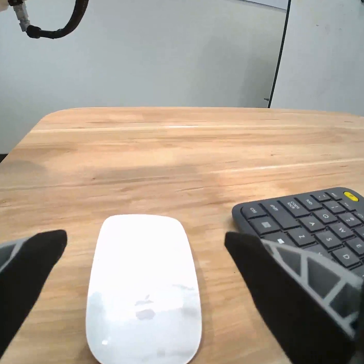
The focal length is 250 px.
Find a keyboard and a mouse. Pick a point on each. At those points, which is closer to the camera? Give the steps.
Keyboard: at (348, 238), depth ≈ 16.3 cm
Mouse: at (145, 296), depth ≈ 12.6 cm
Comparison: 12.6 < 16.3
Answer: mouse
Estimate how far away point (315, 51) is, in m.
1.66
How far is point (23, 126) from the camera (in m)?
1.73
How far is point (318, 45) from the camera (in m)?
1.64
